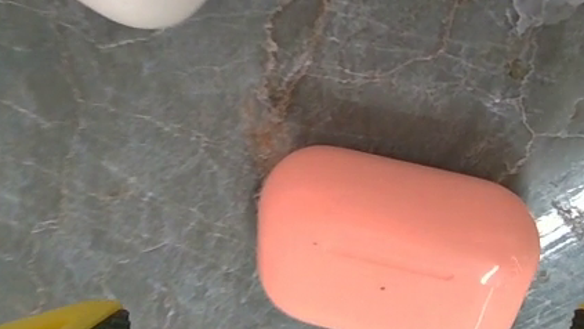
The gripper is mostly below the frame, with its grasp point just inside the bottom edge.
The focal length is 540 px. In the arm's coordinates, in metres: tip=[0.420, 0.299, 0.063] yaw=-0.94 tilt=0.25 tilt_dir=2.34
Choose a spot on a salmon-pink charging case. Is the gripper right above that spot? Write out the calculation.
Salmon-pink charging case: at (413, 257)
Going straight down, the gripper lands at: (370, 258)
Error right in the picture ~ 0.008 m
Error up in the picture ~ 0.001 m
Picture right, in the arm's axes = (cos(yaw), sin(yaw)) = (cos(-0.94), sin(-0.94)) = (0.590, -0.808)
Picture up, in the arm's axes = (-sin(yaw), cos(yaw)) = (0.808, 0.590)
Move = error right * picture right + error up * picture up = 0.008 * (0.590, -0.808) + 0.001 * (0.808, 0.590) = (0.006, -0.006) m
Goal = tip + move = (0.420, 0.299) + (0.006, -0.006) = (0.426, 0.293) m
Length of the move = sqrt(0.006**2 + (-0.006)**2) = 0.008 m
Lined up (within 0.02 m)? 0.008 < 0.02, so yes
